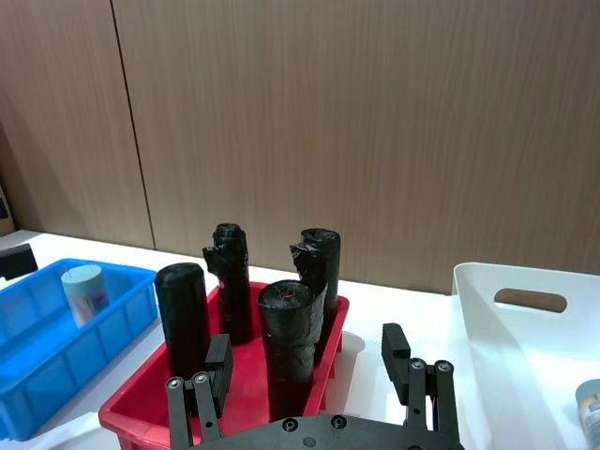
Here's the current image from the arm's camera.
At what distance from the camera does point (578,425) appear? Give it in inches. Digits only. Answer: 14.7
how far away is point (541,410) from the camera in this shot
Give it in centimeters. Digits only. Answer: 39.0
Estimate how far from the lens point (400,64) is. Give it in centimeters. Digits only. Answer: 49.8
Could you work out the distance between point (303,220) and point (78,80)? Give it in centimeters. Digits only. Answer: 48.9
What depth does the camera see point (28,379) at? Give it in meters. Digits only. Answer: 0.348
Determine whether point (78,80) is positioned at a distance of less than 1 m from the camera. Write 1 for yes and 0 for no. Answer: 1
